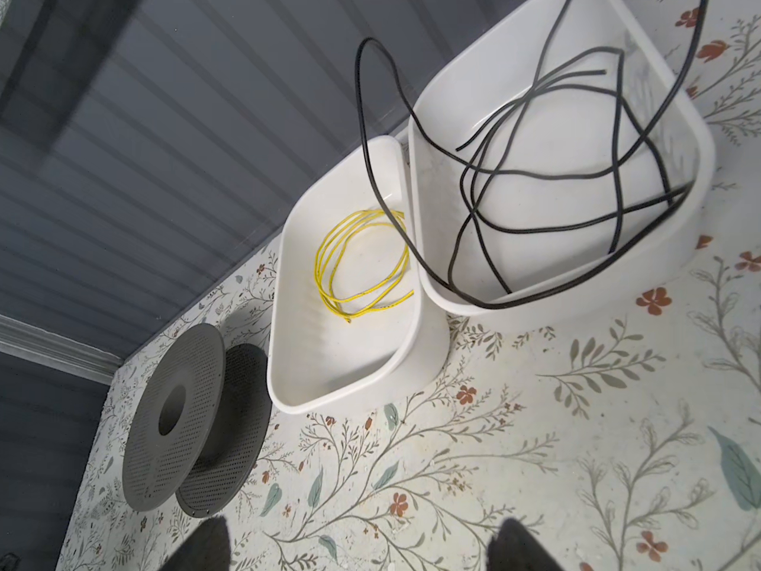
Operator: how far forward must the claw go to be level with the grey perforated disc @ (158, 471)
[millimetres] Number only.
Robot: 241
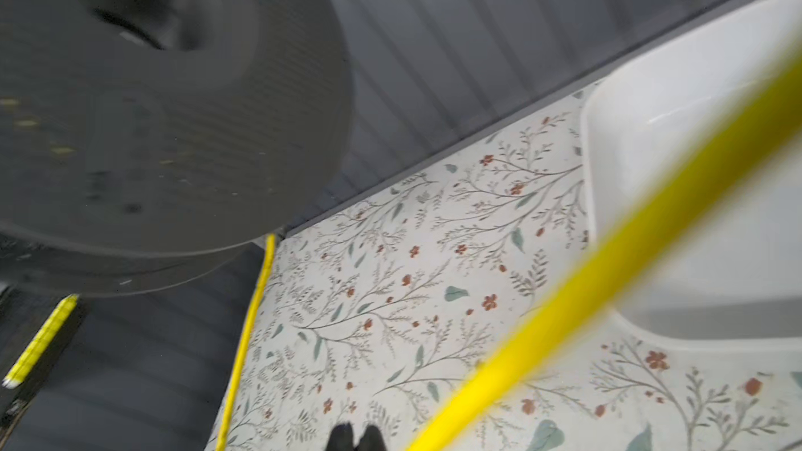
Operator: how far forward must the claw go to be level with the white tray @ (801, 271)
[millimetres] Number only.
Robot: 135
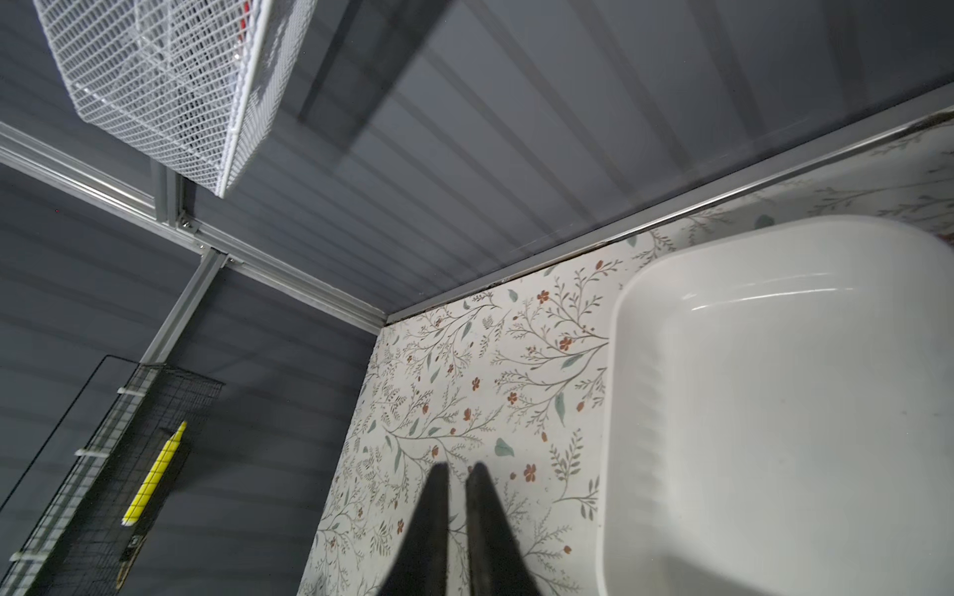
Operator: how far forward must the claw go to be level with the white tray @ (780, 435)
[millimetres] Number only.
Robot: 88
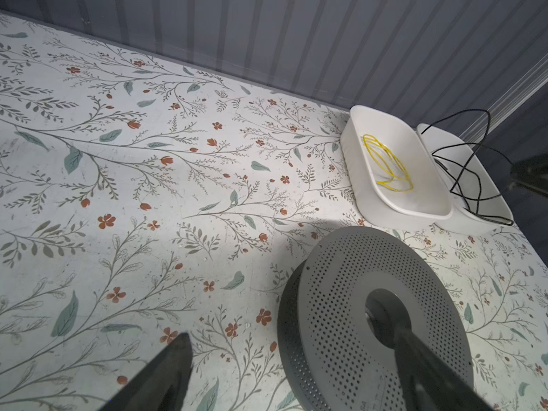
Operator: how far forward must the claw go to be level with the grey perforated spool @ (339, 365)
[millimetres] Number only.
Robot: 61
